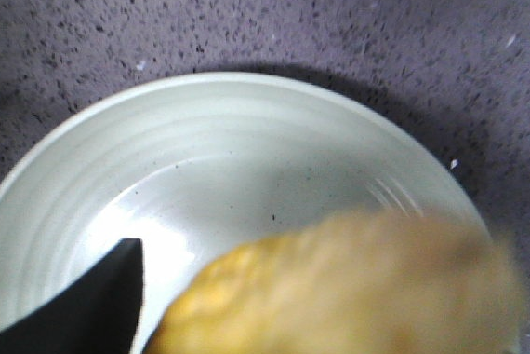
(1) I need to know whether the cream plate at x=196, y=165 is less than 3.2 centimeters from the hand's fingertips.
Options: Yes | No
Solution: No
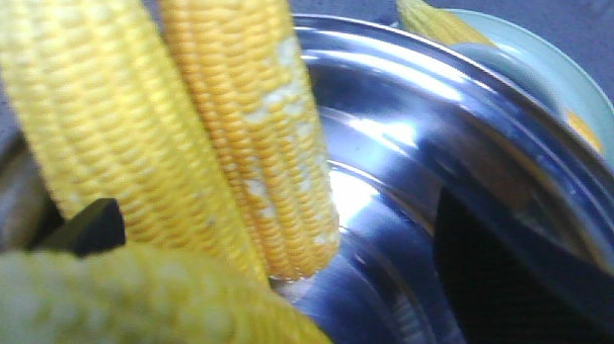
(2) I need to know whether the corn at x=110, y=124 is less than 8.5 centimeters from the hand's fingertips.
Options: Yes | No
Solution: Yes
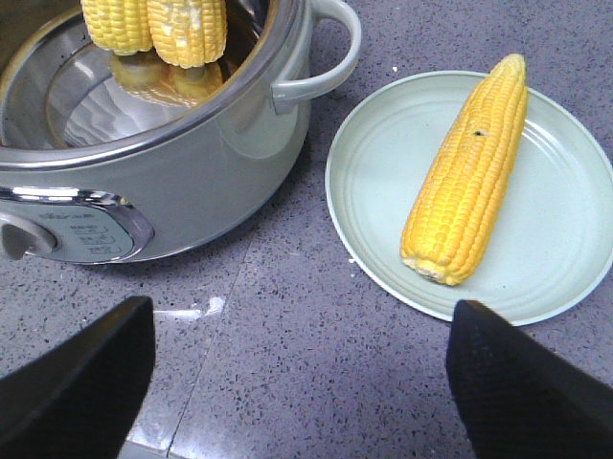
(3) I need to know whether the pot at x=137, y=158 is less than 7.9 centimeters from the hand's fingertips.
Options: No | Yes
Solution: No
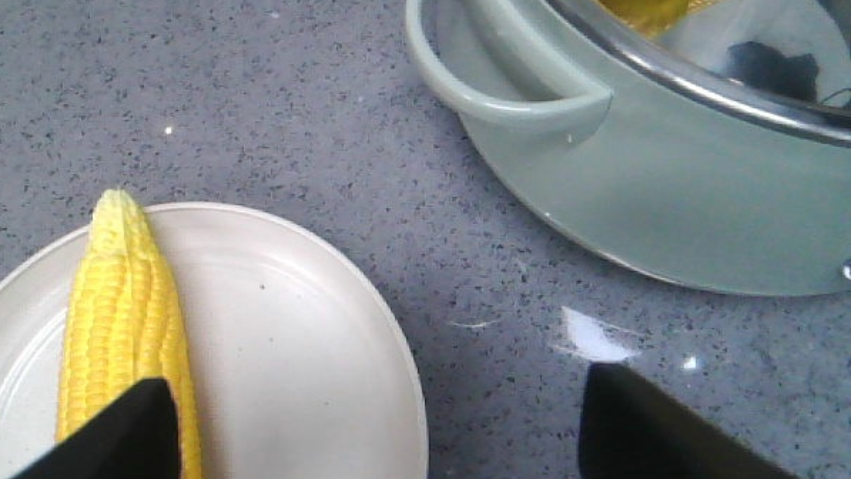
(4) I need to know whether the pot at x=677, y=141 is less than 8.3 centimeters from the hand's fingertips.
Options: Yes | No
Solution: No
